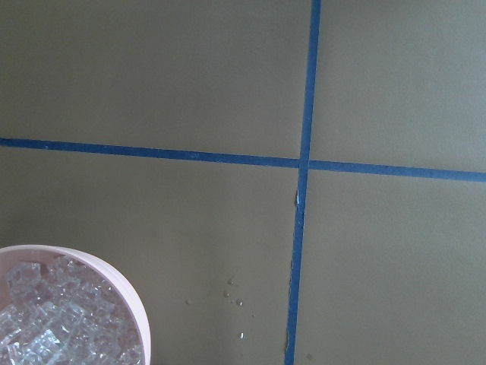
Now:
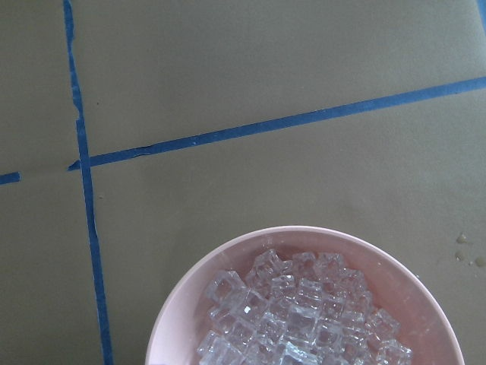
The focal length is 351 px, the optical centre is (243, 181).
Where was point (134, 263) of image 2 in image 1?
out of view
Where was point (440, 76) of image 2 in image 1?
[256, 148]
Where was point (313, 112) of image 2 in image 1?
[149, 149]
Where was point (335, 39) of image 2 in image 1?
[184, 93]
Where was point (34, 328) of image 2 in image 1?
out of view
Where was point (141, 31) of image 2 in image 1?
[27, 36]
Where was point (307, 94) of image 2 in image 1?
[149, 133]
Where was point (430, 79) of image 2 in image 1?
[248, 149]
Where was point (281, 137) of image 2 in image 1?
[118, 162]
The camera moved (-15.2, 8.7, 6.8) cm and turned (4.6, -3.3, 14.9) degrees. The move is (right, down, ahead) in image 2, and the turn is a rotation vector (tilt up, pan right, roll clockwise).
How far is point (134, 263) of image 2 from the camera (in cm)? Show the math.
Same point in image 1: out of view, so can't triangulate
Estimated depth: about 34.2 cm
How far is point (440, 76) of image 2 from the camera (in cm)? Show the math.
Same point in image 1: (256, 148)
Lens distortion: small
Corrected for the turn = (256, 148) rotated by (-4.6, 3.3, -14.9) degrees = (271, 171)
Parallax in x = 271 - 440 = -169 px
Pixels from centre = 271 - 243 = 28 px
Depth = (focal length * move right - pixels from centre * move ahead) / parallax = (351 * (-15.2) - 28 * 6.8) / (-169) = (-5335.2 - 190.4) / (-169) = -5525.6 / (-169) = 32.7 cm
